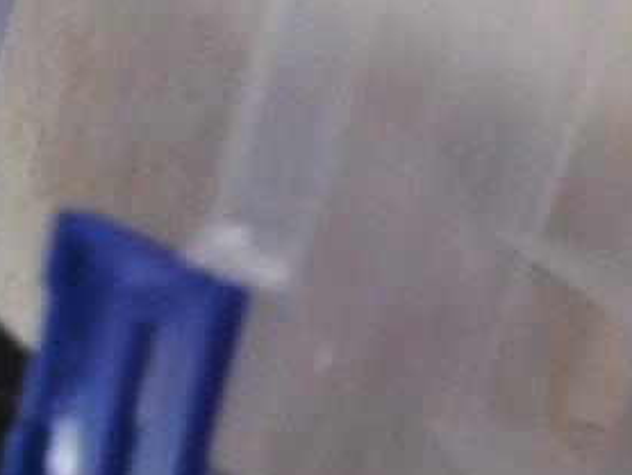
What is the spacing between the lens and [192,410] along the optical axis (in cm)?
8.2

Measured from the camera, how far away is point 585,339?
0.144 m

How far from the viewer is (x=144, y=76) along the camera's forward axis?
35.3cm

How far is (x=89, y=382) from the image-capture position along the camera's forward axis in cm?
8.8

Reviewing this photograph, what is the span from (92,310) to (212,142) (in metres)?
0.200

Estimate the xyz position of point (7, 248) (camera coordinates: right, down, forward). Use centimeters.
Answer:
(-13.4, 0.5, 49.8)

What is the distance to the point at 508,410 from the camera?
0.513 ft

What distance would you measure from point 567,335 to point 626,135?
27 mm

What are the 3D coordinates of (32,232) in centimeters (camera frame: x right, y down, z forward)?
(-11.2, -0.2, 45.4)

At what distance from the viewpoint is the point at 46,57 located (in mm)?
506

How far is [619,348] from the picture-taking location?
0.453 feet

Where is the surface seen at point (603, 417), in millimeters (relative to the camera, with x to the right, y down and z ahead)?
(35, 22, 138)

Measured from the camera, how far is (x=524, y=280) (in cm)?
15.8

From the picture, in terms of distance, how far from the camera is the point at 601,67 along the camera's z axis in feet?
0.497
